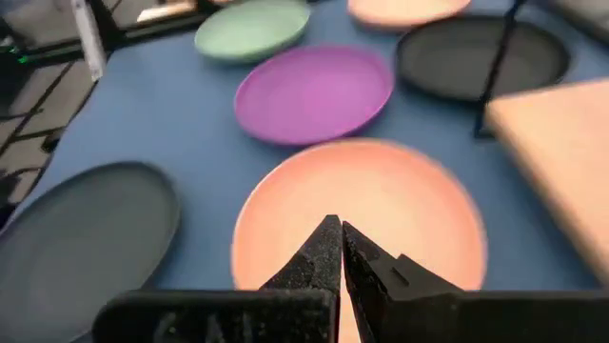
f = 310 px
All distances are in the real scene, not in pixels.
dist the spot at pixel <415, 200> to the spot at pixel <548, 189>	9.5 cm
measured depth of the spot at pixel <582, 45>	36.4 cm
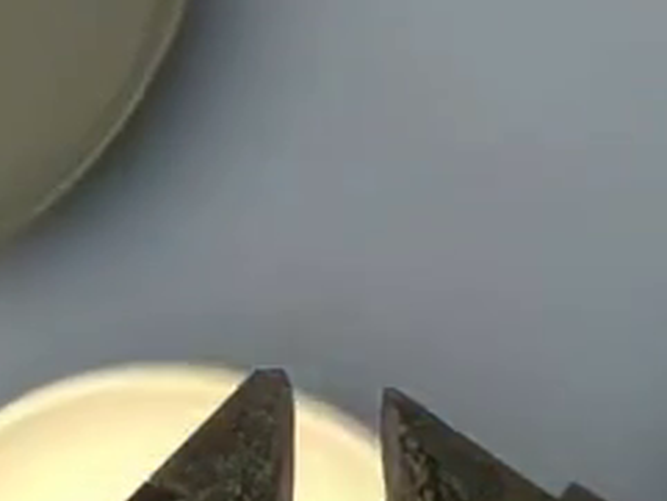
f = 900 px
dist the spot at pixel <341, 483> to the spot at pixel <469, 195>	8.2 cm
measured depth of the spot at pixel <375, 483>	23.2 cm
